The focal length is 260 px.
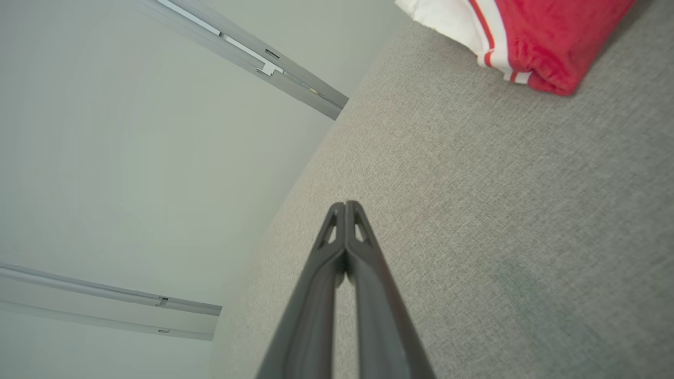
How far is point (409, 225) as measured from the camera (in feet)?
0.634

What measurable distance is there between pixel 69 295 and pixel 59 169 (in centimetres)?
42.9

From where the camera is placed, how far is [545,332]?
11.2 cm

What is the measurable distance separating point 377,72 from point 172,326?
3.593 feet

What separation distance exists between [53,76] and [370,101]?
682 mm

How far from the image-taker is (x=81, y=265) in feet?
2.438

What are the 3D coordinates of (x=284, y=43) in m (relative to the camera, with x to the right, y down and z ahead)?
(-0.124, -0.346, 0.613)

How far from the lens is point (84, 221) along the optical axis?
0.682 metres

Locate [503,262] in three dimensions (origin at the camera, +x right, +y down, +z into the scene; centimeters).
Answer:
(8.8, 3.9, 13.5)

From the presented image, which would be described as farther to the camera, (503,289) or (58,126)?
(58,126)

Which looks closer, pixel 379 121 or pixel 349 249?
pixel 349 249

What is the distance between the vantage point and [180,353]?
3.008 feet

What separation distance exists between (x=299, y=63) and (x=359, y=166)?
0.479 metres

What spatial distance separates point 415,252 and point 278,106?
1.894 ft

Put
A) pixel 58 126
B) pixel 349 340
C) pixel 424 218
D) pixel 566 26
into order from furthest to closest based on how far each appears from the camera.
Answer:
pixel 58 126, pixel 349 340, pixel 424 218, pixel 566 26

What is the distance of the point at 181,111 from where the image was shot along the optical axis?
0.609m

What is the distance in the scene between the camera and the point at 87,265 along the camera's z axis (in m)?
0.747

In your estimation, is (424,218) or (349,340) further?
(349,340)

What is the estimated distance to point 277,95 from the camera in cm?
64.4

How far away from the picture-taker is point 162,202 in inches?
27.93

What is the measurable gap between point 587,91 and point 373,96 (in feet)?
0.744

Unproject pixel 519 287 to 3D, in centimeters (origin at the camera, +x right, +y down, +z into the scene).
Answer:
(9.0, 4.9, 12.6)

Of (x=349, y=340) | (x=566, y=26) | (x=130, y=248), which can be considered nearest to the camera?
(x=566, y=26)
